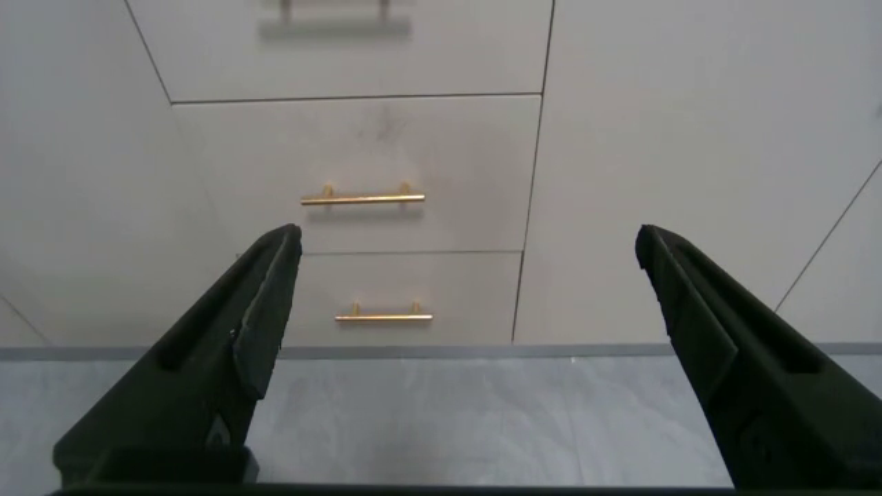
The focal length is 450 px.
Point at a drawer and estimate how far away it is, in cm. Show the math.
Location: (466, 48)
Edge pixels: (150, 50), (545, 50)
Apparent span = 545 - 150 = 395 px
Physical span ≈ 40.4 cm
Depth = focal length * physical span / apparent span = 450 * 40.4 / 395 = 46.0 cm
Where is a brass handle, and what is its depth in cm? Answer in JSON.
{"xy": [405, 197], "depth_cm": 57.0}
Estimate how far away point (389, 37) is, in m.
0.452
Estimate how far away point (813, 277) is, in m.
0.685
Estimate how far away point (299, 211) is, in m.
0.604
